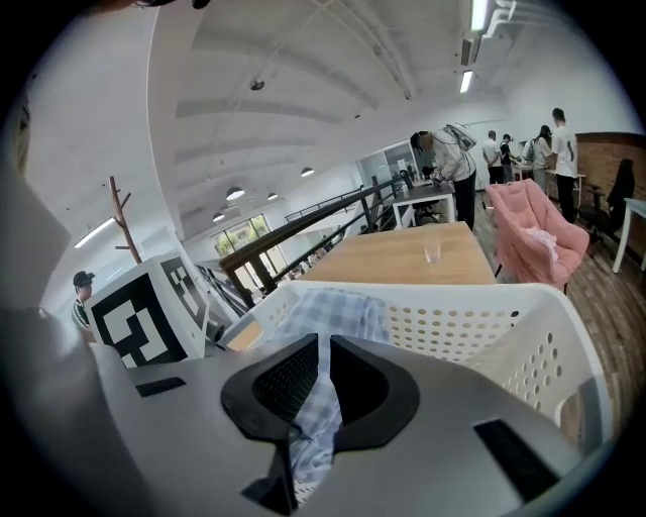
Query: How far does point (450,276) lie from the point of view of this shot (feet)?
Result: 1.3
Query: What's the depth to point (442,148) (feet)?
Result: 4.1
Query: Please report the distance between the lens and point (441,257). I need it in feet.
Result: 1.6
Query: Is point (420,145) in front of point (355,125), as seen from the camera?
Result: yes
Query: does point (290,247) sit closer to the lens than point (340,299) does
Result: no
Query: need distance point (450,276) to point (442,148)
I need it in feet.
Result: 6.2
Query: Using depth, how far is point (290,247) from point (441,257) (feet)?
Result: 19.8
